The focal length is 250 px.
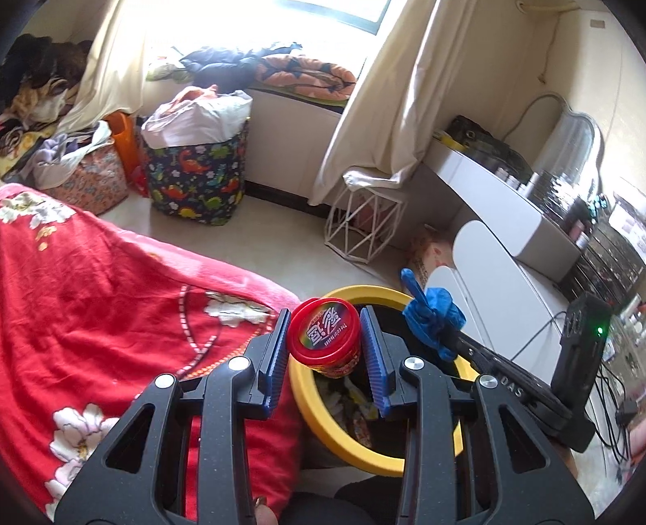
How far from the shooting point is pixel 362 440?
0.35 m

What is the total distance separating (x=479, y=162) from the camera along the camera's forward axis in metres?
0.99

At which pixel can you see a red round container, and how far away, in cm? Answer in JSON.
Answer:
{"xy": [326, 338], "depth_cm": 10.5}

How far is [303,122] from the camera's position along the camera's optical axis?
117.9cm

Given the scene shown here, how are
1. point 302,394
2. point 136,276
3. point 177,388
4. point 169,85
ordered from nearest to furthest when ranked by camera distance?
point 177,388
point 302,394
point 136,276
point 169,85

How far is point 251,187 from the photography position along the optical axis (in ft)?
4.64

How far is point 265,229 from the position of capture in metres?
1.28

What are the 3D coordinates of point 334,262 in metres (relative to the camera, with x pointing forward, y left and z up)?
(1.267, -0.056, 0.002)

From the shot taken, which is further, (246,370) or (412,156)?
(412,156)

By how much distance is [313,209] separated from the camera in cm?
149.4

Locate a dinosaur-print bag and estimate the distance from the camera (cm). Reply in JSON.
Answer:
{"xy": [197, 181], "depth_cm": 94.8}

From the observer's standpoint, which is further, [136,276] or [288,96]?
[288,96]

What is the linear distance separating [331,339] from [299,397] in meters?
0.14

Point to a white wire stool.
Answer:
(364,226)

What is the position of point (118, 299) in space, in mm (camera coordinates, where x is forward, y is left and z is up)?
(214, 234, -44)

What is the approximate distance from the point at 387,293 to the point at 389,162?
951mm

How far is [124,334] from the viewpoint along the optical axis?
203 mm

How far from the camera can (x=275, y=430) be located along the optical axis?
0.20 meters

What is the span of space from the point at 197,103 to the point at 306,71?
0.61 metres

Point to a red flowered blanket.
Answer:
[100,303]

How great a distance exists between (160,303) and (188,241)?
2.989ft

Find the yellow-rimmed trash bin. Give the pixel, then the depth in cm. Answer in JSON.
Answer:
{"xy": [324, 421], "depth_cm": 19.3}
